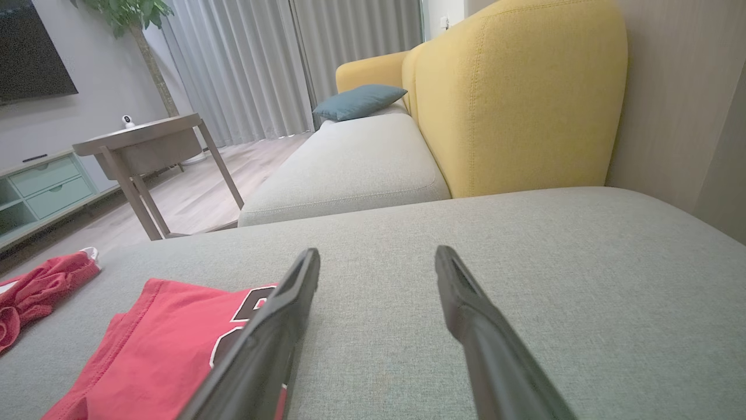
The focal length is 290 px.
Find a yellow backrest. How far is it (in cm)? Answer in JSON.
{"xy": [516, 95], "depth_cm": 51.7}
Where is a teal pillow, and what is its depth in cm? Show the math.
Location: (351, 105)
Edge pixels: (320, 116), (400, 88)
Size in the image = √((400 - 320)² + (116 - 88)²) = 85 px
Actual size ≈ 53.4 cm
Depth = focal length · actual size / size in the image = 290 · 53.4 / 85 = 182.2 cm
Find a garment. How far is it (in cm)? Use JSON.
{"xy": [166, 340], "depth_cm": 26.5}
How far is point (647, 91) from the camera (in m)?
0.482
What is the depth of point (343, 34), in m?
3.257
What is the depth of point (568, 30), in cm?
46.7
